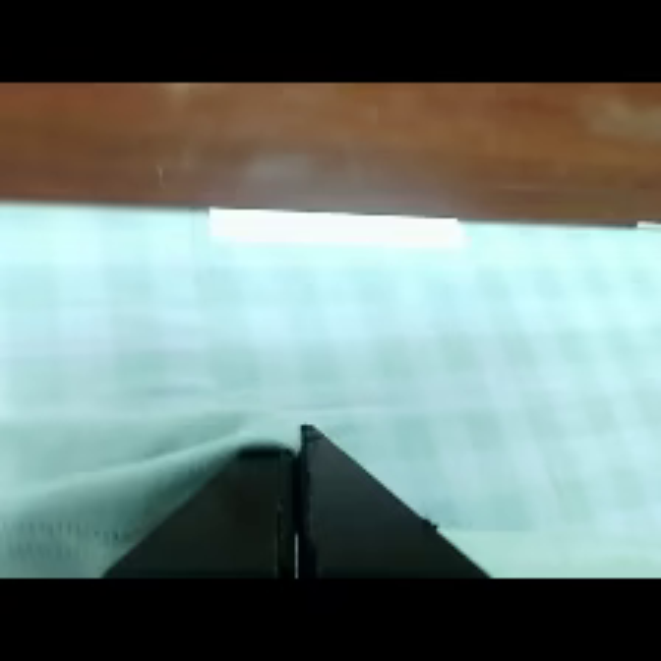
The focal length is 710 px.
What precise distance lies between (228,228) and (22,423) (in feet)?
0.84

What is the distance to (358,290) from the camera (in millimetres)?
681

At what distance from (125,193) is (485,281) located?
378 mm

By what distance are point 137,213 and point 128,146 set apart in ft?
0.25

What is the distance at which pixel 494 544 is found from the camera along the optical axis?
0.61m

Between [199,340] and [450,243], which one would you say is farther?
[450,243]

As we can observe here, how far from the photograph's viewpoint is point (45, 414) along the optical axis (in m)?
0.51

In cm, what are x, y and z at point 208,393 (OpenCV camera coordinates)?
(-8.0, 4.2, 57.0)

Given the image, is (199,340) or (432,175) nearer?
(199,340)

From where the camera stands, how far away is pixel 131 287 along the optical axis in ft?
1.92

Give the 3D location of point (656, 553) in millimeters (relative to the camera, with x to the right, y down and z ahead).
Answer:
(334, 203, 681)

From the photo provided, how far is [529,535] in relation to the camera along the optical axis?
0.63m

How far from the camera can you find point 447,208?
0.78 meters

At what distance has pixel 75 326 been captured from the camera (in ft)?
1.81

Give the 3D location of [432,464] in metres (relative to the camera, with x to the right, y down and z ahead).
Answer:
(0.109, 0.108, 0.625)

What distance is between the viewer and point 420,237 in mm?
743

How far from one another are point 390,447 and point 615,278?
400 millimetres

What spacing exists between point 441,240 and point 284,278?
0.20 metres

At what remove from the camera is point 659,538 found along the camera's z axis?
689 mm

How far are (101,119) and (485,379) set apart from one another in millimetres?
438
